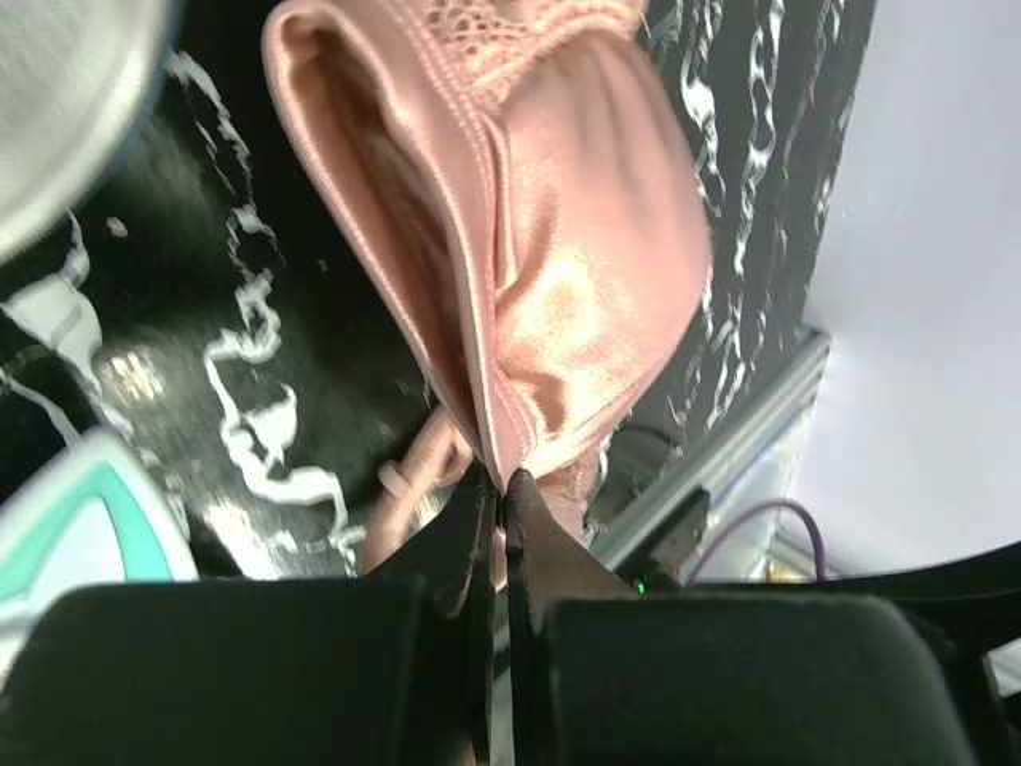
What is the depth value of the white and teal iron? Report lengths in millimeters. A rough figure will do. 127
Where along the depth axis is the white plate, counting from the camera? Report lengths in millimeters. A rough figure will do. 108
